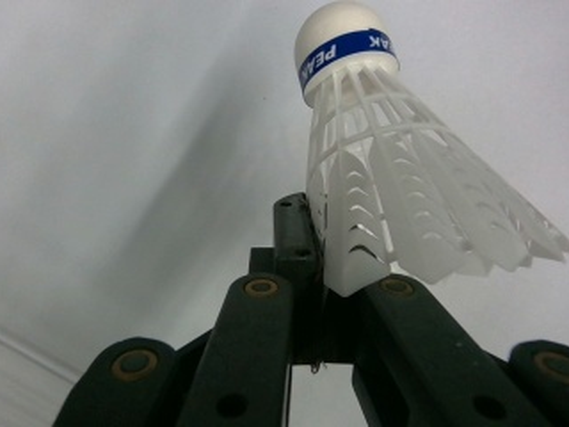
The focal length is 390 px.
(1) Point to the shuttlecock, then give the depth in inches. It may not be in the frame, in which case answer "skip".
Solution: (399, 178), 3.1 inches
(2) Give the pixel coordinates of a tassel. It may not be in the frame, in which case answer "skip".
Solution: skip
